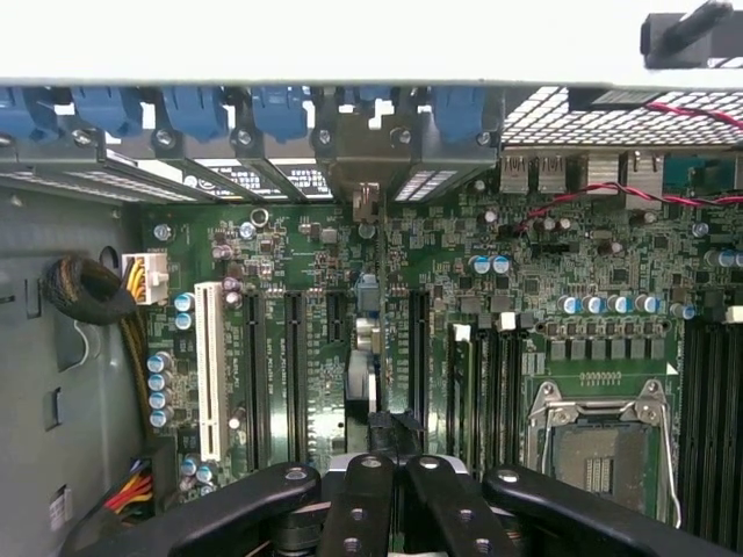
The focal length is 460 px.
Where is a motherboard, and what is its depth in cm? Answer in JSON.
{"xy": [525, 335], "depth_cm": 23.2}
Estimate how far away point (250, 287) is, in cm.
22.6
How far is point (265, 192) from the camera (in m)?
0.194
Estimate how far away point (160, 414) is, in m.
0.224
